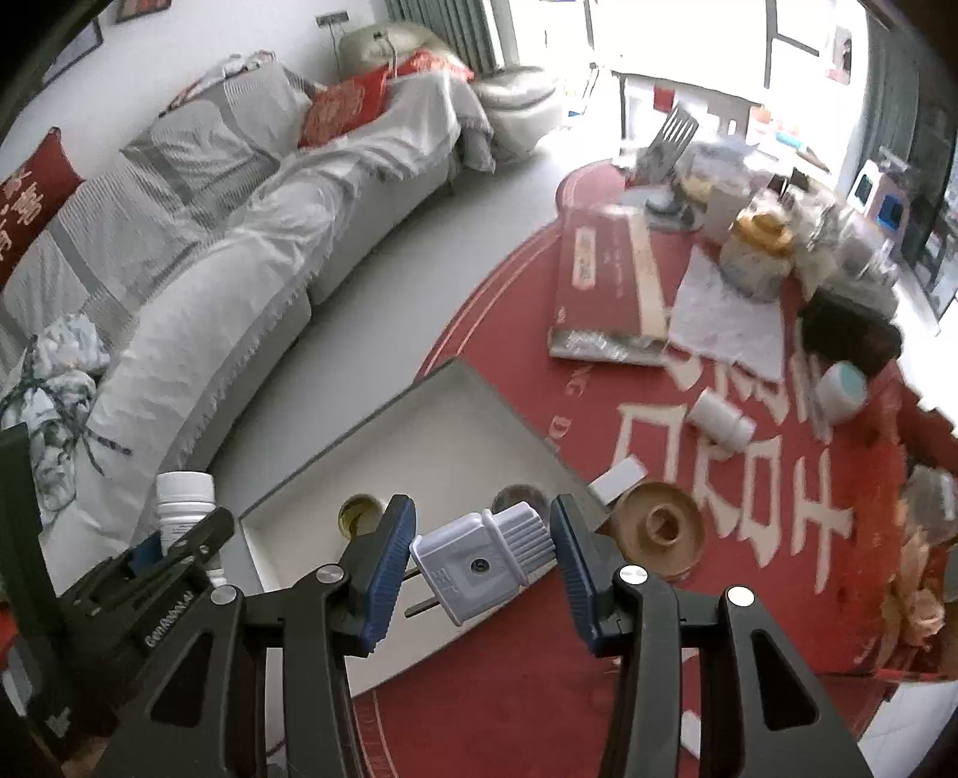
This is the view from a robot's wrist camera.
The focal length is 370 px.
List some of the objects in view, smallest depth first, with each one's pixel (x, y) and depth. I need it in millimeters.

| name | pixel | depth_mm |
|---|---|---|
| white plastic bottle | [184, 498] | 151 |
| brown round lid | [657, 526] | 261 |
| white plastic bottle | [725, 424] | 280 |
| jar with yellow lid | [756, 258] | 335 |
| white open box | [449, 443] | 348 |
| white paper sheet | [709, 318] | 371 |

